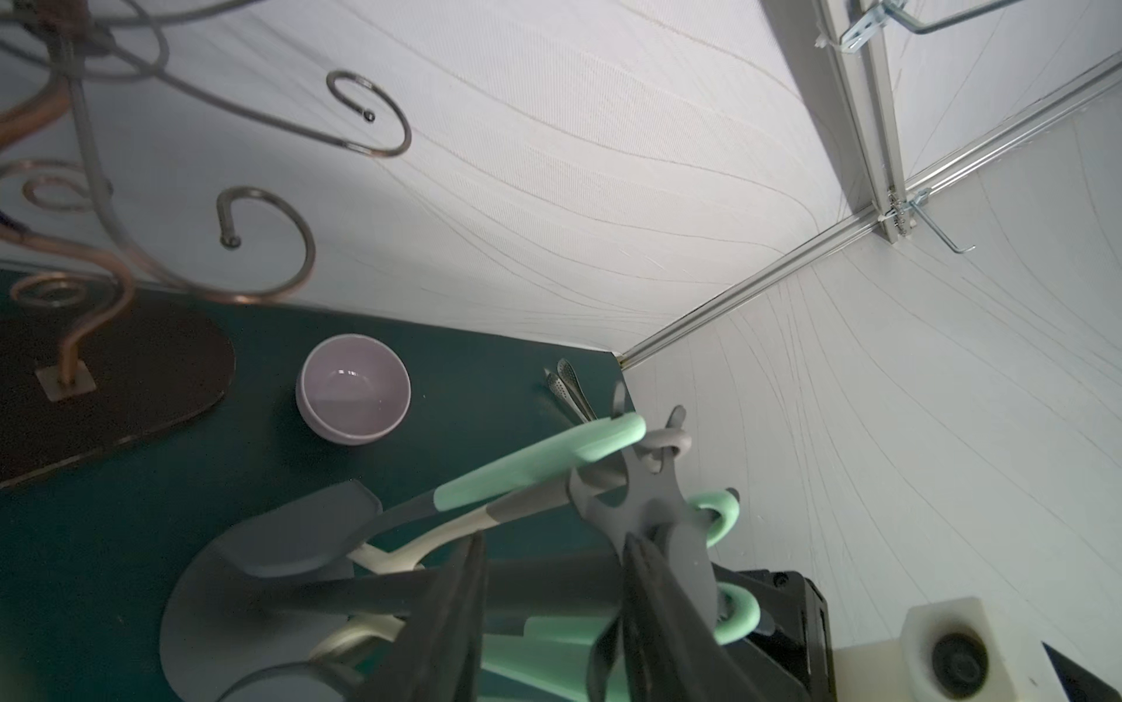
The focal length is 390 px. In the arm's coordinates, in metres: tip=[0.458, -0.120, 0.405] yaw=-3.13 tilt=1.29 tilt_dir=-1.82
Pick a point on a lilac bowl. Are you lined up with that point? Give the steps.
Lilac bowl: at (352, 384)
Spot straight below the gripper: (229, 660)
Gap right in the image ≈ 0.007 m
Gap up in the image ≈ 0.239 m
Image right, in the arm's axes = (cos(yaw), sin(yaw)) = (cos(-3.13), sin(-3.13)) = (-1.000, -0.012)
Image up, in the arm's axes = (-sin(yaw), cos(yaw)) = (0.012, -1.000)
Move = gap right × image right + gap up × image up = 0.007 × (-1.000, -0.012) + 0.239 × (0.012, -1.000) = (-0.004, -0.239) m
New position = tip + move = (0.458, -0.120) + (-0.004, -0.239) = (0.454, -0.359) m
Length of the move = √((-0.004)² + (-0.239)²) = 0.239 m
Lined up (within 0.02 m)? 0.239 ≥ 0.02, so no
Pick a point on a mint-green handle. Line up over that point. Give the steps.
Mint-green handle: at (719, 501)
Spot straight below the gripper: (229, 660)
Gap right in the image ≈ 0.063 m
Gap up in the image ≈ 0.026 m
Image right, in the arm's axes = (cos(yaw), sin(yaw)) = (cos(-3.13), sin(-3.13)) = (-1.000, -0.012)
Image up, in the arm's axes = (-sin(yaw), cos(yaw)) = (0.012, -1.000)
Move = gap right × image right + gap up × image up = 0.063 × (-1.000, -0.012) + 0.026 × (0.012, -1.000) = (-0.063, -0.027) m
New position = tip + move = (0.458, -0.120) + (-0.063, -0.027) = (0.395, -0.147) m
Length of the move = √((-0.063)² + (-0.027)²) = 0.069 m
Lined up already (within 0.02 m)? 0.069 ≥ 0.02, so no
